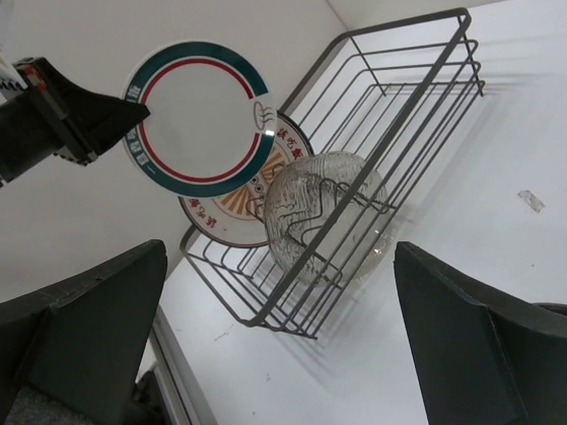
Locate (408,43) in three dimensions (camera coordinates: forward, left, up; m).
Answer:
(0.675, -0.217, 0.295)

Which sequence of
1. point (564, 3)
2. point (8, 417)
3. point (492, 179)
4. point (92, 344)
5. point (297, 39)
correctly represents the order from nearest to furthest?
point (8, 417)
point (92, 344)
point (492, 179)
point (564, 3)
point (297, 39)

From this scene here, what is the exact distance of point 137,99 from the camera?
427 mm

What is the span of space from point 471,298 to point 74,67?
0.721 meters

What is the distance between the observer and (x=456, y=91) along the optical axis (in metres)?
0.519

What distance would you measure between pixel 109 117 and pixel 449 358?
391mm

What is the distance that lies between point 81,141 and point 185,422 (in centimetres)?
36.9

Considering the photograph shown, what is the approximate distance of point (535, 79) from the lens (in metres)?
0.439

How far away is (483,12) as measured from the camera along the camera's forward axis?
0.578 metres

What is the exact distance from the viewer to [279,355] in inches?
18.64

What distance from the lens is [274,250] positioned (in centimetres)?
42.7

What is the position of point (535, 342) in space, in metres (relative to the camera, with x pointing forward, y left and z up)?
(0.061, -0.039, -0.020)

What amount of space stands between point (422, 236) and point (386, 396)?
0.165m

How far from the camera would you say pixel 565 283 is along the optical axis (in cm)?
30.6

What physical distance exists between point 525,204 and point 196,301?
1.656ft

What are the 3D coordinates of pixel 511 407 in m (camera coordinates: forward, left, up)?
(0.068, -0.039, -0.034)

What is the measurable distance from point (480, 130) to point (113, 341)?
461 mm

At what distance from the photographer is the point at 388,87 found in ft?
2.079

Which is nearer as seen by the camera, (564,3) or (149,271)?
(149,271)

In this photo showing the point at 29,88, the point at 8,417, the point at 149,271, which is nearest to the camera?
the point at 8,417

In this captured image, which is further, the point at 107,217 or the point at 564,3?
the point at 107,217

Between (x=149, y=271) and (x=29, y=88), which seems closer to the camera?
(x=149, y=271)

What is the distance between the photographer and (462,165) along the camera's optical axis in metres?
0.443
